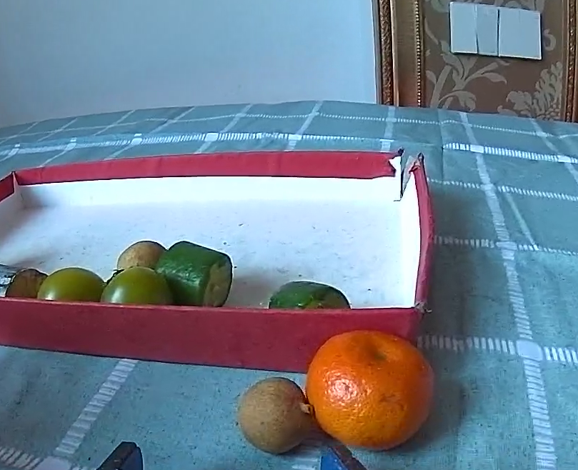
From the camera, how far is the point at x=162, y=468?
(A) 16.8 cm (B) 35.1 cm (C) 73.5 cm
A
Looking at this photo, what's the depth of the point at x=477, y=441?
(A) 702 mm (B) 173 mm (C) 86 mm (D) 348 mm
B
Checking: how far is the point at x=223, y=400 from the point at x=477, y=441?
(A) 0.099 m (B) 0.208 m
A
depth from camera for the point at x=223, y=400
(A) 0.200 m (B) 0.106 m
A
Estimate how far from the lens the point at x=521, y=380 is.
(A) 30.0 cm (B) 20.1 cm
B
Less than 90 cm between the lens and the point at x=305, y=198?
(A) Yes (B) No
A
